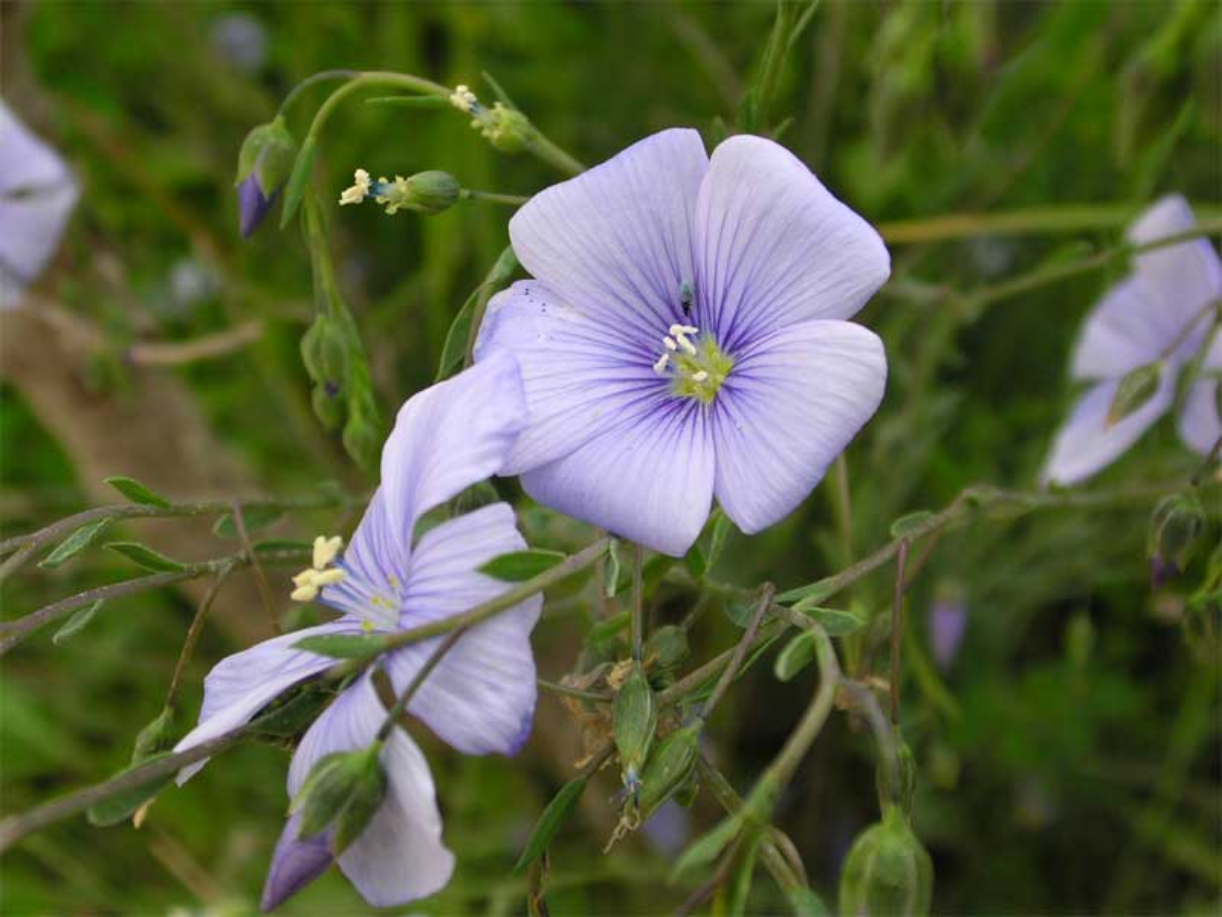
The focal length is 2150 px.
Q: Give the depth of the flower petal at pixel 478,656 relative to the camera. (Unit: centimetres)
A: 17.4
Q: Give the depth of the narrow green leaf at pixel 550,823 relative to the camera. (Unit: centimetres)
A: 18.1
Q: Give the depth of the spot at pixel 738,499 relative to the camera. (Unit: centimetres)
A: 18.7
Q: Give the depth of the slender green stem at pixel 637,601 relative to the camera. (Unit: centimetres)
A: 18.3
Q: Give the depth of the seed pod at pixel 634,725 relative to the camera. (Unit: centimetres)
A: 17.7
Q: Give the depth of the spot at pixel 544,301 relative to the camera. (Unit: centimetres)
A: 20.3
